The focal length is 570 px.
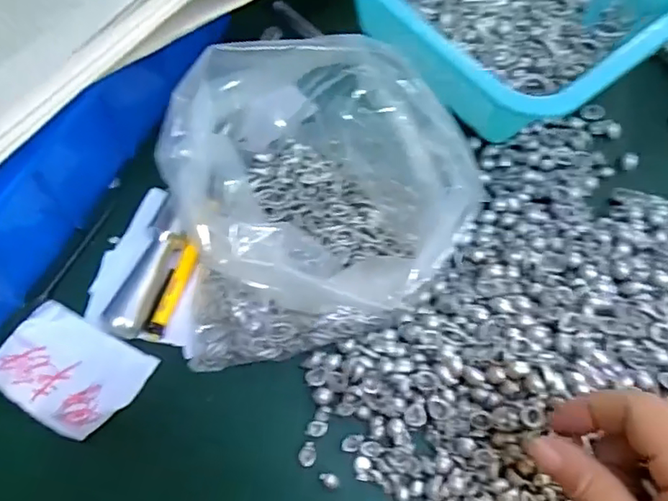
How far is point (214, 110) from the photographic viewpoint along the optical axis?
29.4 cm

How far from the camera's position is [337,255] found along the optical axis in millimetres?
313

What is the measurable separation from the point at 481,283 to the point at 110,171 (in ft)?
0.76

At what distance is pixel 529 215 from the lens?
0.35 meters

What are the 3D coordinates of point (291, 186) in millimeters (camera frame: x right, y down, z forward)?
(-24, -37, 324)

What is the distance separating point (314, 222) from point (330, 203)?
0.02m

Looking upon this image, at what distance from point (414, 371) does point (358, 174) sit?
4.59 inches

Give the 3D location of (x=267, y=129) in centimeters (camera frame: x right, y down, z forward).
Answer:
(-4.3, -7.8, 36.5)

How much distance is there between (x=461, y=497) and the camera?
0.28 m

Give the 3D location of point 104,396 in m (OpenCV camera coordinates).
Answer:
(-0.120, 0.076, 0.294)

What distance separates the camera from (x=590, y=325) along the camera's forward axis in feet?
1.02

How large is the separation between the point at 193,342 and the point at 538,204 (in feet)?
0.73

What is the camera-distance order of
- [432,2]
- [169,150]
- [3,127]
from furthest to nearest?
[432,2] → [169,150] → [3,127]

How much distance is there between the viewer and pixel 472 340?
1.007ft

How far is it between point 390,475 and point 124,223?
208 millimetres

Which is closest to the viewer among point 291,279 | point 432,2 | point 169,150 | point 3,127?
point 3,127

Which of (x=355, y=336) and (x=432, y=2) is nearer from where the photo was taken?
(x=355, y=336)

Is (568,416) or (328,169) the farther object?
(328,169)

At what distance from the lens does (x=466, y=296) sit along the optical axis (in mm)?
321

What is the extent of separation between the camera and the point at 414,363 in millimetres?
306

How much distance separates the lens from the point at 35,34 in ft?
0.83

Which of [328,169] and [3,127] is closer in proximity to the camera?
[3,127]

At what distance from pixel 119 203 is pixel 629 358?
30.5 cm
